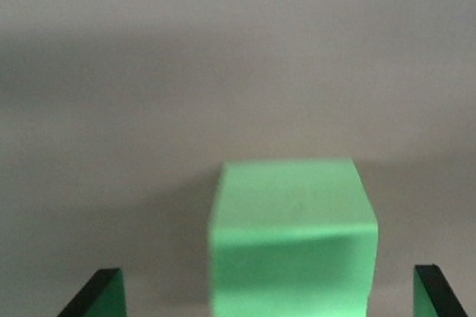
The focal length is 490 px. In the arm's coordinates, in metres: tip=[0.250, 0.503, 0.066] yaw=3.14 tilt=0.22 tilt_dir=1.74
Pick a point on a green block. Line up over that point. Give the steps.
Green block: at (293, 222)
Where the gripper would land: (271, 265)
Gap right in the picture ≈ 0.008 m
Gap up in the picture ≈ 0.013 m
Picture right, in the arm's axes = (cos(yaw), sin(yaw)) = (cos(3.14), sin(3.14)) = (-1.000, 0.002)
Picture up, in the arm's axes = (-sin(yaw), cos(yaw)) = (-0.002, -1.000)
Move = gap right × picture right + gap up × picture up = 0.008 × (-1.000, 0.002) + 0.013 × (-0.002, -1.000) = (-0.008, -0.013) m
Goal = tip + move = (0.250, 0.503) + (-0.008, -0.013) = (0.242, 0.490) m
Distance to move = √((-0.008)² + (-0.013)²) = 0.015 m
Already lined up (within 0.02 m)? 0.015 < 0.02, so yes
